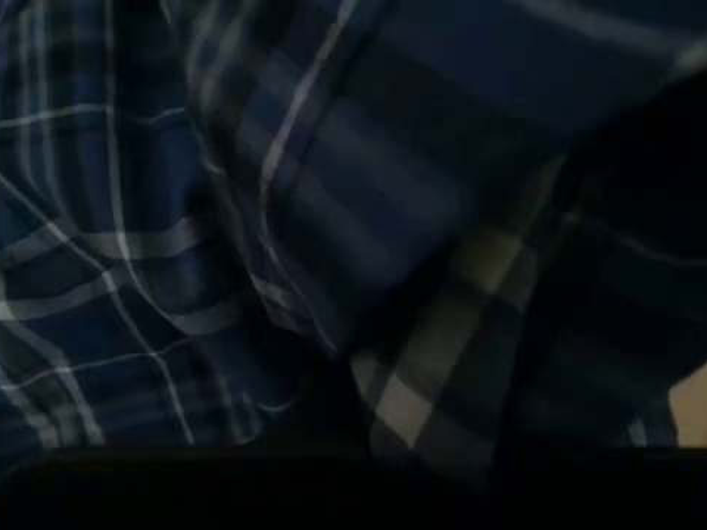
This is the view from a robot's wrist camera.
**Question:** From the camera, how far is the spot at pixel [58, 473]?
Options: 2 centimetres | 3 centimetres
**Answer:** 3 centimetres

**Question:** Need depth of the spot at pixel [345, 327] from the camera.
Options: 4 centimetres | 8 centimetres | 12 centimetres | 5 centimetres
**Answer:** 8 centimetres

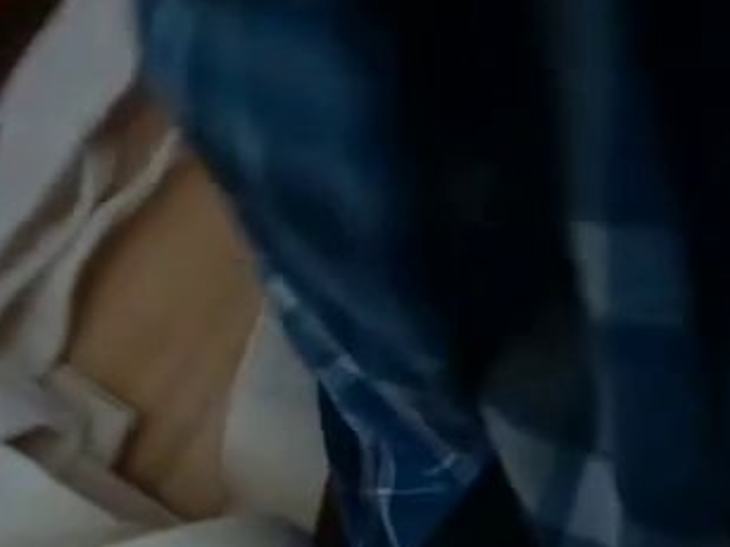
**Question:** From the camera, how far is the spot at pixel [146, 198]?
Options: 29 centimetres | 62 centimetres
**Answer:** 29 centimetres

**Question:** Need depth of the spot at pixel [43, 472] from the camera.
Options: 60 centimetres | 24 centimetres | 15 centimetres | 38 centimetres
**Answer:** 24 centimetres

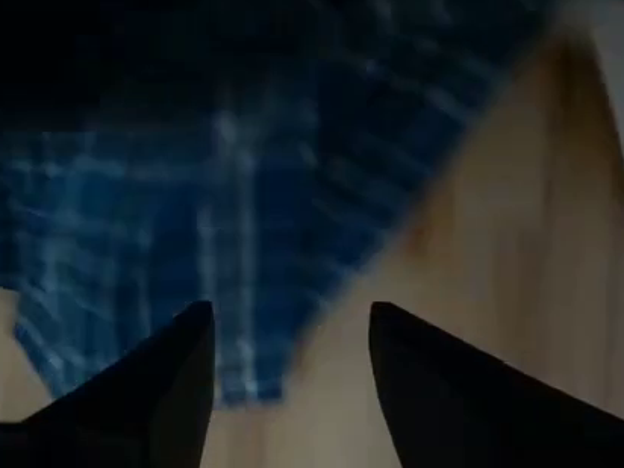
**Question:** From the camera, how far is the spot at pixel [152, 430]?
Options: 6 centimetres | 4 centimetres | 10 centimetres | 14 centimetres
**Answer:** 6 centimetres

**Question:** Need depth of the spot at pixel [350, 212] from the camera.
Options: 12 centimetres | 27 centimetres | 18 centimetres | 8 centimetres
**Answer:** 27 centimetres

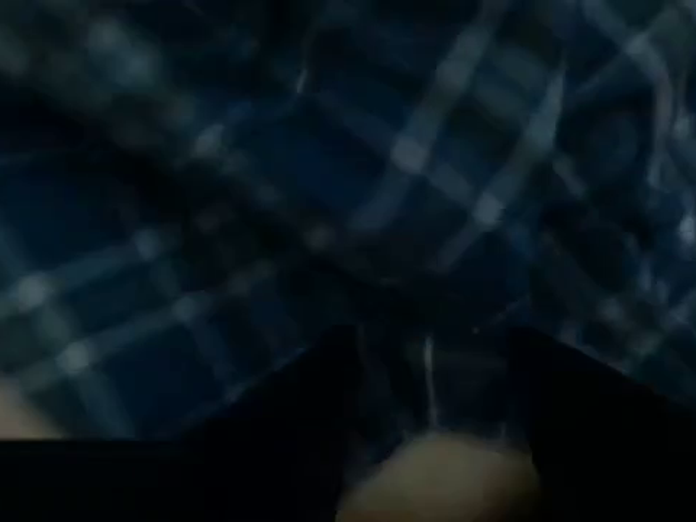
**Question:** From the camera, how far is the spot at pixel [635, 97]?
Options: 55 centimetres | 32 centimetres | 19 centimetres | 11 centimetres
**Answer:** 11 centimetres

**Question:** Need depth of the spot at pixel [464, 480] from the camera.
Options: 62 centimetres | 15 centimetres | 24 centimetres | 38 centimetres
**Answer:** 15 centimetres

